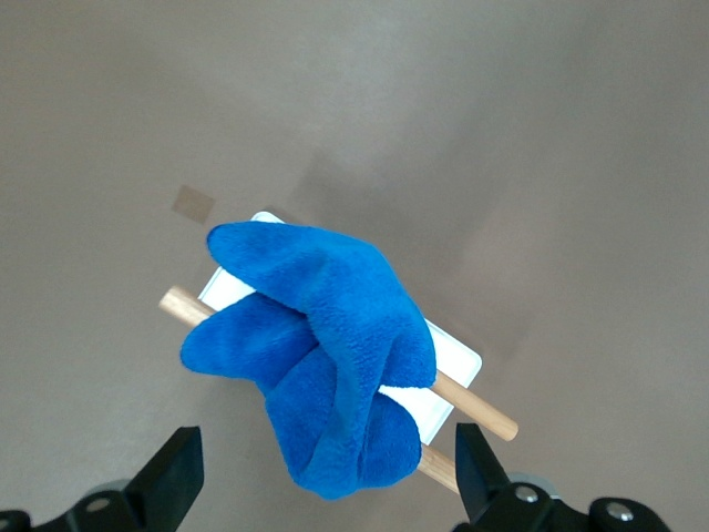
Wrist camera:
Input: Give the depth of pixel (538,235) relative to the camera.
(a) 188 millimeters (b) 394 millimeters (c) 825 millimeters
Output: b
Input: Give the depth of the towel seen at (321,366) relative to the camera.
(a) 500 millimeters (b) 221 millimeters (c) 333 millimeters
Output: b
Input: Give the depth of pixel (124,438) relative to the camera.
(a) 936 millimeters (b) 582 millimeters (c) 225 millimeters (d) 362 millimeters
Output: d
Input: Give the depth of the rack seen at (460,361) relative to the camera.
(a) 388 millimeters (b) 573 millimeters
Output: a
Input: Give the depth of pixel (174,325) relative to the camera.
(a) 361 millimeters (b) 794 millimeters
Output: a
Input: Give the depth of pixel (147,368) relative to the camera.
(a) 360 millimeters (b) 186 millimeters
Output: a
